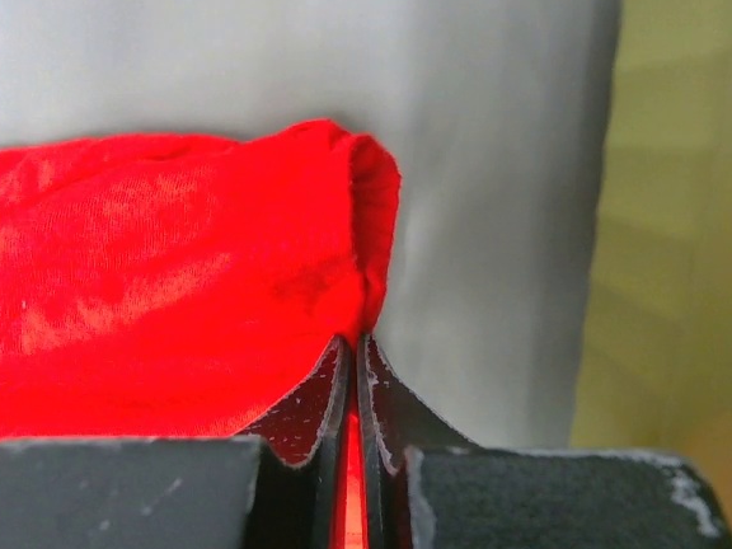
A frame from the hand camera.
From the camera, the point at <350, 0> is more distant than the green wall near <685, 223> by 3.1 centimeters.
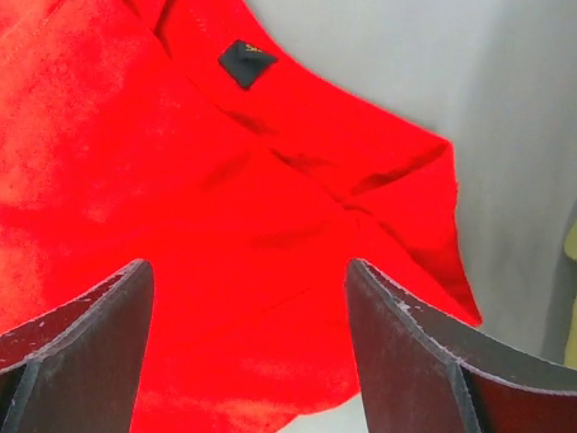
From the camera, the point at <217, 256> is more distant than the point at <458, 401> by 12.7 centimeters.
